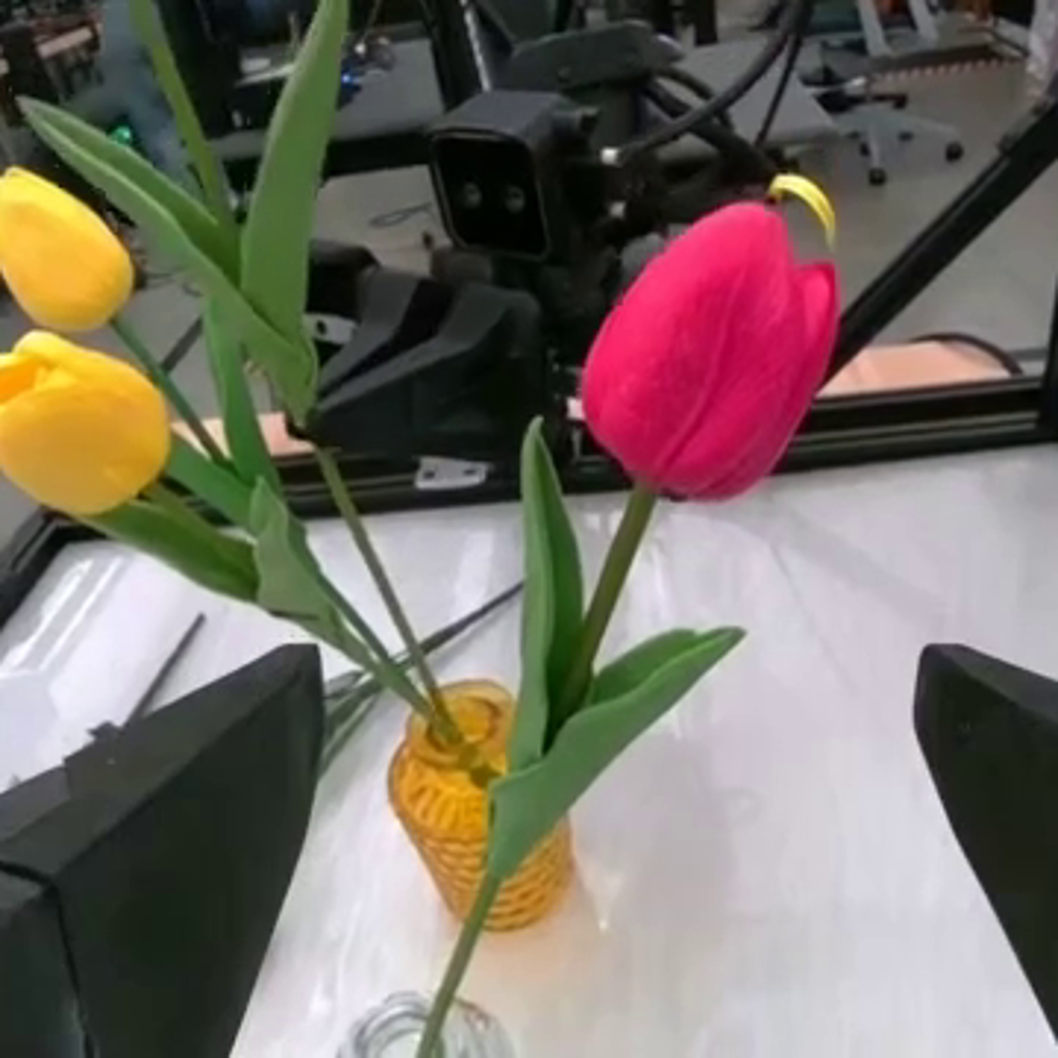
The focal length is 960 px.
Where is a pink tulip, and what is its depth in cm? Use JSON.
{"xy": [709, 357], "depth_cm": 14.4}
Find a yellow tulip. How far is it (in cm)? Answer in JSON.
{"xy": [63, 409], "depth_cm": 18.3}
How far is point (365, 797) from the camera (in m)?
0.48
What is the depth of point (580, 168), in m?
0.32
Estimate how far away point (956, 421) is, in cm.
65.6
